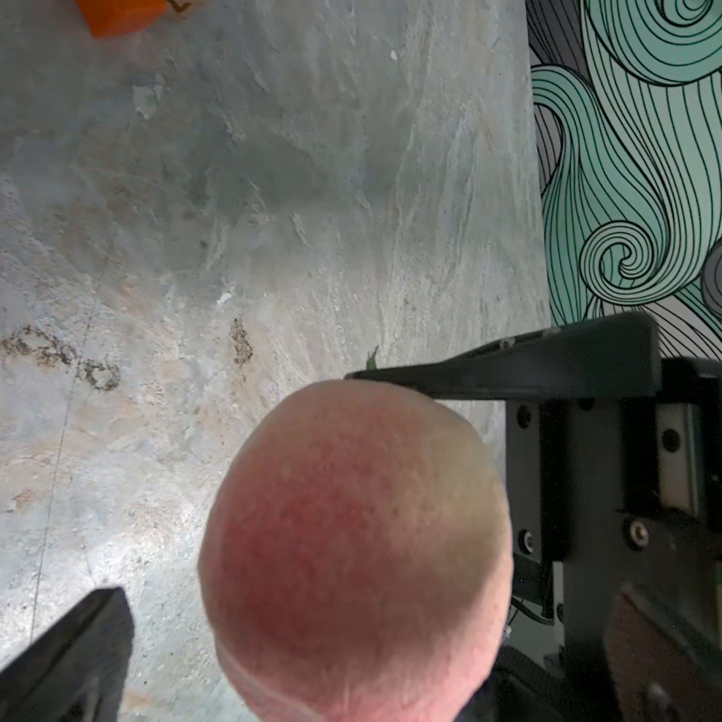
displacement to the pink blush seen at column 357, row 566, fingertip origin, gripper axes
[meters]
0.002m to the left / 0.007m up / 0.003m forward.
